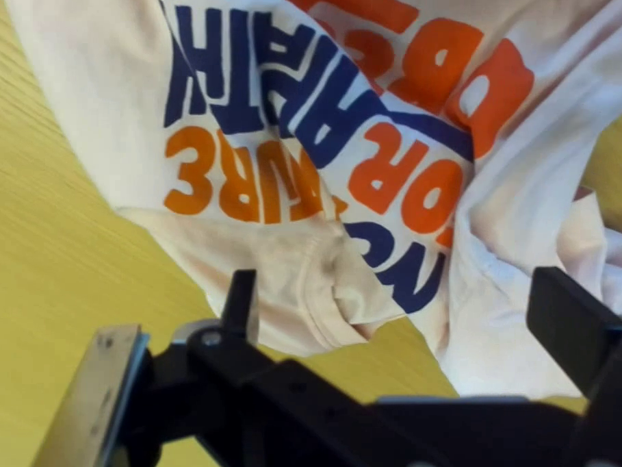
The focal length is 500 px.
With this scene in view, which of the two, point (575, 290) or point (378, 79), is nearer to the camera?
point (575, 290)

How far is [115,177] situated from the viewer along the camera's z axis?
24.7 cm

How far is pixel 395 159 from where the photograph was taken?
0.722 feet

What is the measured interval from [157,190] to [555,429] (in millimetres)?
206

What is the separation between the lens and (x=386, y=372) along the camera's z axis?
33.7 centimetres

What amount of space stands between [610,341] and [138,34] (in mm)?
219

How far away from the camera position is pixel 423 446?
7.4 cm

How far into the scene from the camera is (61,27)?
229 millimetres

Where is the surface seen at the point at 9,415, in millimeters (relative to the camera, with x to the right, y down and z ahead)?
(-241, 146, 399)

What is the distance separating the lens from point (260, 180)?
0.239 meters

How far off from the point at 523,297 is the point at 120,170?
20.0cm

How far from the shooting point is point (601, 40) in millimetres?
217

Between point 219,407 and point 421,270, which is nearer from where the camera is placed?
point 219,407

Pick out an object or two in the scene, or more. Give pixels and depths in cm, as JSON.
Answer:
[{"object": "shirt", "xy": [525, 222], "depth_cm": 22.1}]

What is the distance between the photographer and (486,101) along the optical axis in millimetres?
224

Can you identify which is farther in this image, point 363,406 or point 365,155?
point 365,155

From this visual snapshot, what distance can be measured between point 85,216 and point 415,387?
0.238 meters

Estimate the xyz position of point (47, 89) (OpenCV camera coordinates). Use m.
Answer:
(-0.124, -0.068, 0.236)
